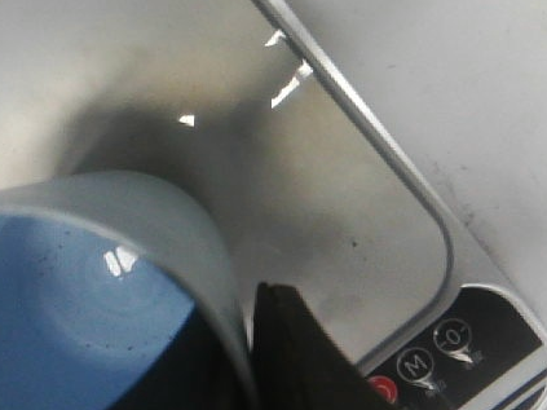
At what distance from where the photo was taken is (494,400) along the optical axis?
0.201 meters

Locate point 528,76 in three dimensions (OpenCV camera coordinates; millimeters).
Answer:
(78, -39, 197)

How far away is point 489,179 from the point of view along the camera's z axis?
203 millimetres

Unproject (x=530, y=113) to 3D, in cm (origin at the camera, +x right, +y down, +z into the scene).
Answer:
(7.9, -2.8, 19.9)

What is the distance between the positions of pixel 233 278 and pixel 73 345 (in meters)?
0.052

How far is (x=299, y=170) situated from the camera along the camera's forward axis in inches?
6.46

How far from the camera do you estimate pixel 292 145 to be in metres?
0.163

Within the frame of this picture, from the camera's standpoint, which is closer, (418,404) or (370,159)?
(370,159)

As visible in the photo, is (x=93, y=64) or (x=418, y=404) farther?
(x=418, y=404)

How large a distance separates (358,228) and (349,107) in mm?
32

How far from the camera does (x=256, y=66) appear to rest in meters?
0.158

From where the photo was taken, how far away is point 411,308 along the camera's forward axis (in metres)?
0.174

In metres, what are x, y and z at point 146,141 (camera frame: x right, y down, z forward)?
(-0.032, -0.016, 0.159)

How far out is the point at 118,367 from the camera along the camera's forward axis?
0.171 m

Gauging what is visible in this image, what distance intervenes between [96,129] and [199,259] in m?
0.049

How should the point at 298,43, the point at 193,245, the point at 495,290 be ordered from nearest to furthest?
1. the point at 193,245
2. the point at 298,43
3. the point at 495,290

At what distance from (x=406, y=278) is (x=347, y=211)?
0.97 inches

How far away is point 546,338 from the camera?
19.9cm

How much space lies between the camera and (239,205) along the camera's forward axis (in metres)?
0.164

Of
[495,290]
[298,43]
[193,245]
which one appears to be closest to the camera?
[193,245]

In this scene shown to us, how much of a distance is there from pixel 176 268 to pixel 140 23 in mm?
68

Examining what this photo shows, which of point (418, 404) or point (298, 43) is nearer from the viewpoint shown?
point (298, 43)

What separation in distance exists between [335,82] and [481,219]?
2.98 inches
